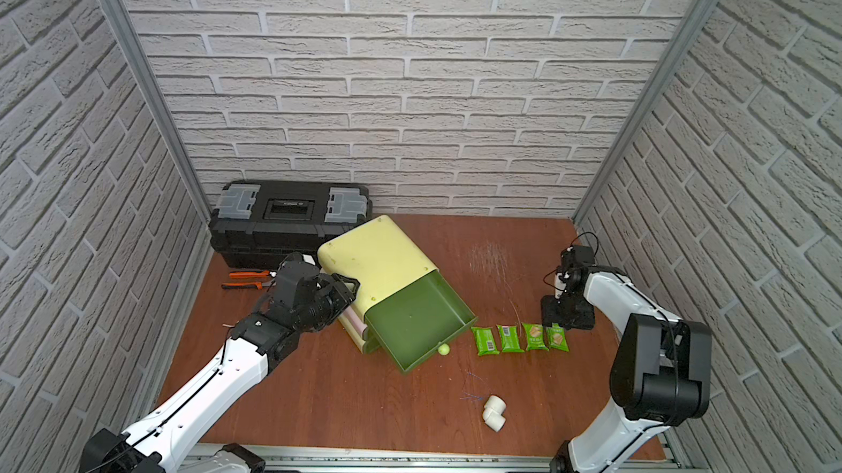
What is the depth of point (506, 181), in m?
1.164
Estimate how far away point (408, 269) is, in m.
0.831
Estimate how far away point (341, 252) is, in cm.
86.3
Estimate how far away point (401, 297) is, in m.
0.792
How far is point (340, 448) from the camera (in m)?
0.814
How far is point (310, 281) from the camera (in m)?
0.607
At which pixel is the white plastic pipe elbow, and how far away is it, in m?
(494, 408), 0.836 m
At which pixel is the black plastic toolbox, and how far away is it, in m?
(252, 224), 0.972 m
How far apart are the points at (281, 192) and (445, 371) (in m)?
0.624
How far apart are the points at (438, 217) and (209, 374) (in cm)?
90.3
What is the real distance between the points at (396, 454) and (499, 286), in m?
0.518
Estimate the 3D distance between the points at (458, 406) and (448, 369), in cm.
8.9
